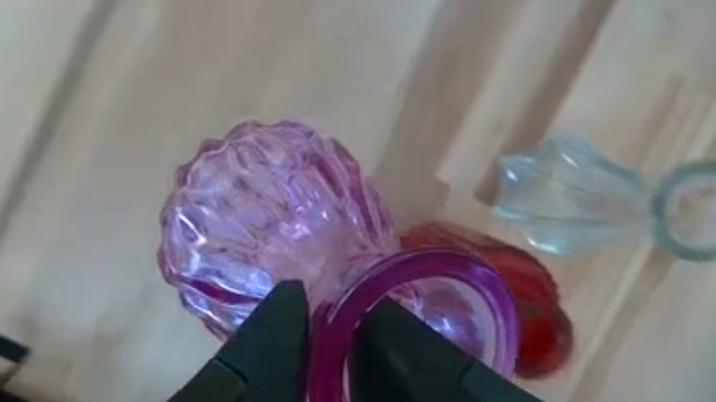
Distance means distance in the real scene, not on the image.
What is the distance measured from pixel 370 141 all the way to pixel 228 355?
0.920 ft

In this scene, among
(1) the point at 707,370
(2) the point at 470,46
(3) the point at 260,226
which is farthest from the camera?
(1) the point at 707,370

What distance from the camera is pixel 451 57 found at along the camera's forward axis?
13.86 inches

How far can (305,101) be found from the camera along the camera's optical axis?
342mm

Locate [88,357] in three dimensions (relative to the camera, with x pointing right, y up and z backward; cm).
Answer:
(-15.4, -9.0, -33.3)

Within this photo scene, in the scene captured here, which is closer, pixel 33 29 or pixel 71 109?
pixel 33 29

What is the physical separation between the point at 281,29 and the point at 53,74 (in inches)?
6.74

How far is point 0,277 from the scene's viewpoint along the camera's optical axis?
0.323 m

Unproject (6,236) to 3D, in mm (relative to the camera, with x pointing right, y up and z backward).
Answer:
(-197, -20, -322)

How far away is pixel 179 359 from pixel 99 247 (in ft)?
0.257

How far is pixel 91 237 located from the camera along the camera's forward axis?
32.9 cm

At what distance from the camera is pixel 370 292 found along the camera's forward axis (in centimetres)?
9.7

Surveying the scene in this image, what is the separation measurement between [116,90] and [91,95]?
0.014 metres

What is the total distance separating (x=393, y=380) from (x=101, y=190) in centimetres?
29.1

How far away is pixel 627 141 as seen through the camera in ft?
1.218

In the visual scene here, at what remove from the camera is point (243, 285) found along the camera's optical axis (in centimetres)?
12.9

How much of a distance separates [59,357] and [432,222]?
0.742ft

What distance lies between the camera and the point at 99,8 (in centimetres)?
18.7

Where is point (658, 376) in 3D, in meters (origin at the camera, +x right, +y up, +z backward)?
(0.174, -0.103, -0.385)

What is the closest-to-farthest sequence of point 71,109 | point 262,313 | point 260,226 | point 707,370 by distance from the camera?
1. point 262,313
2. point 260,226
3. point 71,109
4. point 707,370

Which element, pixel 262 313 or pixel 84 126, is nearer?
pixel 262 313

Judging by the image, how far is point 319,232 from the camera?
0.409ft

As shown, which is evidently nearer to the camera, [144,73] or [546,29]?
[144,73]
